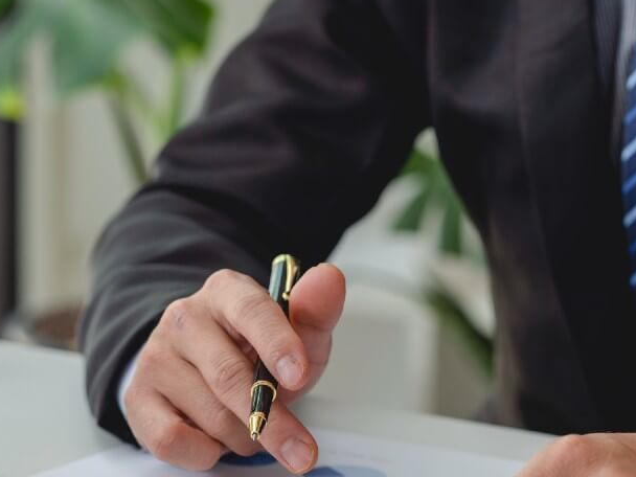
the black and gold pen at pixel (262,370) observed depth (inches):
51.9
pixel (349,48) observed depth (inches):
69.8
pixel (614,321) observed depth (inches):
64.8
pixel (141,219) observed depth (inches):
64.6
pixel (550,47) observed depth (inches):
64.0
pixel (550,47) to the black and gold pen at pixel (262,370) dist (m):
0.434
